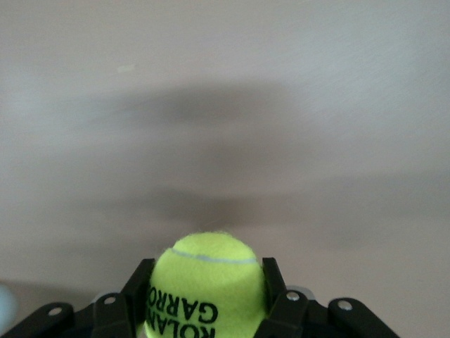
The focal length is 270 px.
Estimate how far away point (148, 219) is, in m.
0.27
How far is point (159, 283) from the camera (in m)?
0.12
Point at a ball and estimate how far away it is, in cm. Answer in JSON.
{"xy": [207, 290], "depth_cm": 11.8}
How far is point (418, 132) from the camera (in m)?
0.21
